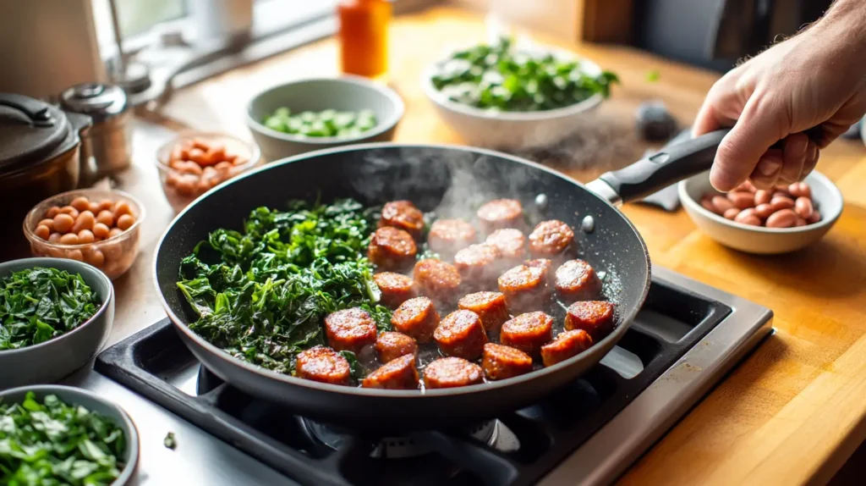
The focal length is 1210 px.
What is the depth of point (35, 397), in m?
0.73
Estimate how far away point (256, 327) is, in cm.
80.7
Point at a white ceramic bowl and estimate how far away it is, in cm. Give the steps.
Position in the image: (514, 121)
Edge pixels: (441, 118), (592, 116)
Apparent span = sqrt((592 - 441)**2 + (118 - 116)**2) = 151 px
Physical span ~ 13.5 cm
Depth = focal length * physical span / apparent span = 1210 * 13.5 / 151 = 108.2 cm
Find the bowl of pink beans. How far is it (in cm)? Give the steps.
Position in the image: (763, 213)
Edge pixels: (687, 212), (841, 213)
Apparent span = sqrt((841 - 687)**2 + (213 - 212)**2) = 154 px
Physical span ~ 12.1 cm
Depth = focal length * physical span / apparent span = 1210 * 12.1 / 154 = 95.1 cm
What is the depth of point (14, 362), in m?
0.76
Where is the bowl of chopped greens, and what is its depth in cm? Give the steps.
Position in the image: (515, 94)
Edge pixels: (425, 91), (609, 96)
Apparent span = sqrt((609 - 425)**2 + (96 - 91)**2) = 184 px
Physical span ~ 16.9 cm
Depth = focal length * physical span / apparent span = 1210 * 16.9 / 184 = 111.1 cm
